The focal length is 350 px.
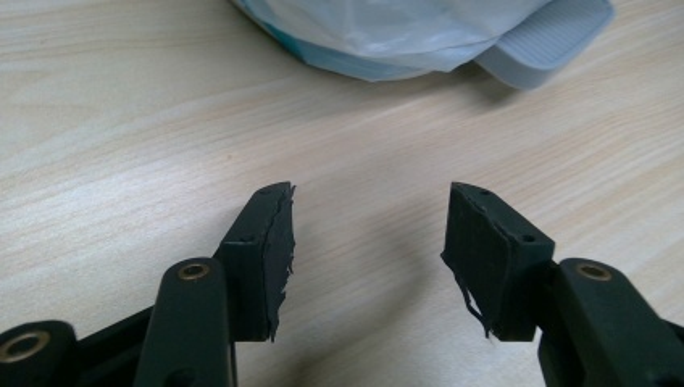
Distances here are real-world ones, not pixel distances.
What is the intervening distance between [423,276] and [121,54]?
136 millimetres

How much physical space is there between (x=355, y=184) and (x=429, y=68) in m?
0.046

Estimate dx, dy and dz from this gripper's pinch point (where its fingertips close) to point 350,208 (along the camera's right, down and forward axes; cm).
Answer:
(-0.7, -0.2, 0.4)

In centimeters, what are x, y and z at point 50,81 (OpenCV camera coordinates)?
(-10.2, -3.9, 12.1)

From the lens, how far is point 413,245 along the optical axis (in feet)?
0.379

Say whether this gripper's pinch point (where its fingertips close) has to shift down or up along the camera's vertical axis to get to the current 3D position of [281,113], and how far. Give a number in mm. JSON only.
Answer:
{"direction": "up", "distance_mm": 37}

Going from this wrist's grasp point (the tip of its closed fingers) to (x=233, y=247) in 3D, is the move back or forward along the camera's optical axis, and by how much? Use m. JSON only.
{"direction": "back", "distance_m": 0.046}

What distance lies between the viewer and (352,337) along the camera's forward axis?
100mm

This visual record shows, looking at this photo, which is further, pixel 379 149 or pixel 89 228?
pixel 379 149

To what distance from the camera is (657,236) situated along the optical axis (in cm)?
13.1

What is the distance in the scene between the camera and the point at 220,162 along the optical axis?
4.63 inches

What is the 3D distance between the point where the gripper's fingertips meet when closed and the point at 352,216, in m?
0.007

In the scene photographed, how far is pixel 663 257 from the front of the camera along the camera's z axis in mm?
128

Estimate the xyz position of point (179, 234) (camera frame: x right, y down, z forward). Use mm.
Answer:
(-49, 12, 105)

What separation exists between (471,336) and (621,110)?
0.132 m

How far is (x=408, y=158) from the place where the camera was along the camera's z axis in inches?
5.13

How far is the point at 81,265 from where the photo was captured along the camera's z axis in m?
0.097

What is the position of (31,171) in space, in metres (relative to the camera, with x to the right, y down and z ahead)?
(-0.095, -0.007, 0.107)

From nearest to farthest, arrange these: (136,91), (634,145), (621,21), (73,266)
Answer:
(73,266)
(136,91)
(634,145)
(621,21)

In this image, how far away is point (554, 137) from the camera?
0.478 feet

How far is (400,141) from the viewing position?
13.3 cm

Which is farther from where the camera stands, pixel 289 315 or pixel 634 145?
pixel 634 145

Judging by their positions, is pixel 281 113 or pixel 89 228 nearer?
pixel 89 228

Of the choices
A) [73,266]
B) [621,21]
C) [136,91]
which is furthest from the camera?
[621,21]

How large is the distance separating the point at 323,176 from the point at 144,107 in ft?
0.222

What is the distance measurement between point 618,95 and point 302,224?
0.162m

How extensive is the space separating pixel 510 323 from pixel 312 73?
113mm
